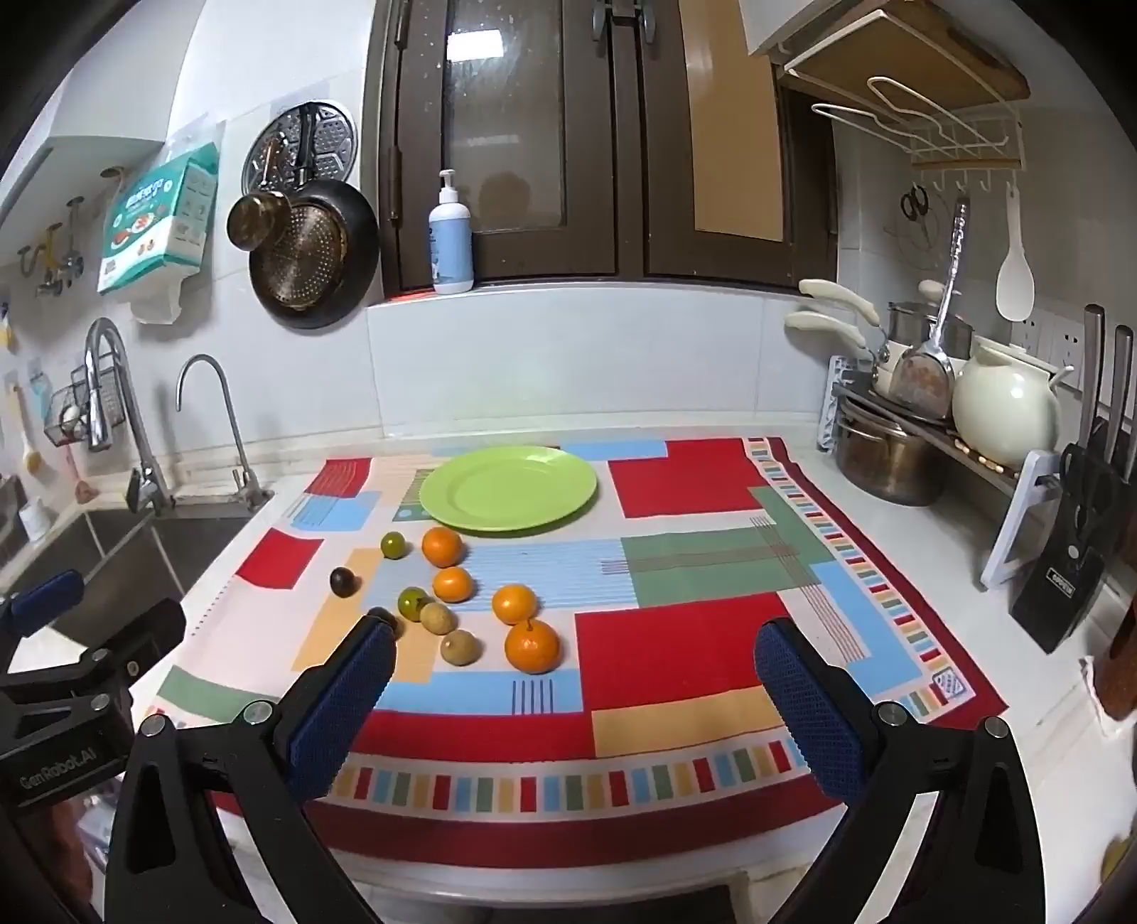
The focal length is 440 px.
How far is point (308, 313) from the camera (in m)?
0.495
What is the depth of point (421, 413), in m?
0.616
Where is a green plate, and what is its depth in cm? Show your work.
Position in the image: (503, 489)
Edge pixels: (420, 489), (595, 489)
Size in pixels = 595 - 420 = 175 px
True size ≈ 21.7 cm
Depth = focal length * true size / size in pixels = 440 * 21.7 / 175 = 54.6 cm
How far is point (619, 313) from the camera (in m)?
0.567
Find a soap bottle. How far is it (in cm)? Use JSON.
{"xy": [452, 248], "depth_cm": 51.3}
